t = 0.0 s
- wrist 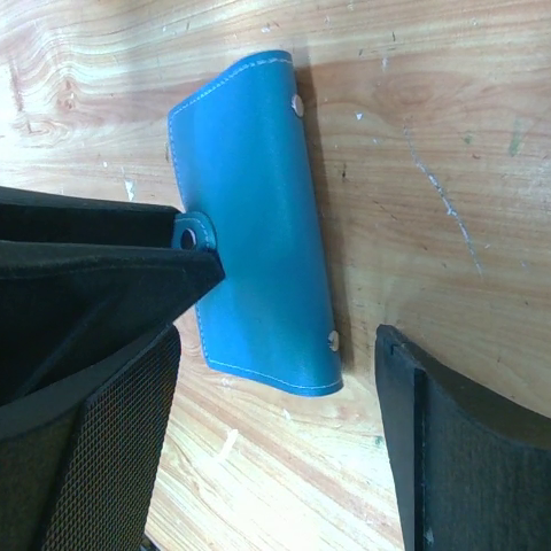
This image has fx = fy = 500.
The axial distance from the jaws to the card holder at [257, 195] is 3.7 centimetres.
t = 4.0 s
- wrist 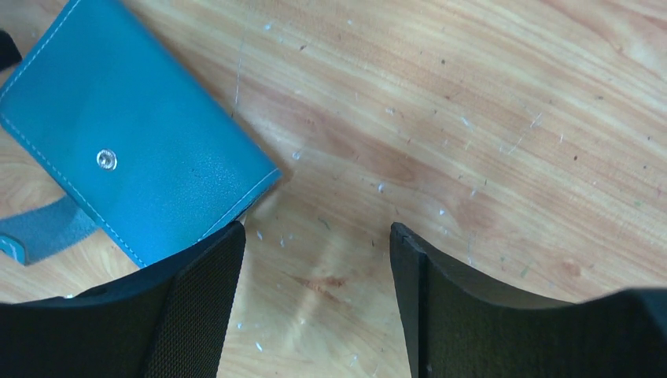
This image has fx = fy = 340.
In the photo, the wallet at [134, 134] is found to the left of the gripper.
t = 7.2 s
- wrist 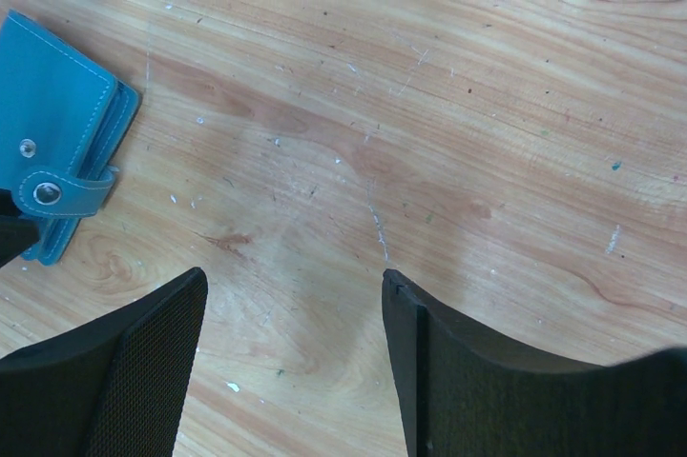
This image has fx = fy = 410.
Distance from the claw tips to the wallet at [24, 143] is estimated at 15.4 centimetres.
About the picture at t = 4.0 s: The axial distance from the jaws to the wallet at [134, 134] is 2.6 centimetres.
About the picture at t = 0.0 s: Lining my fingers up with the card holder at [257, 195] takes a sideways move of 0.7 centimetres to the left.
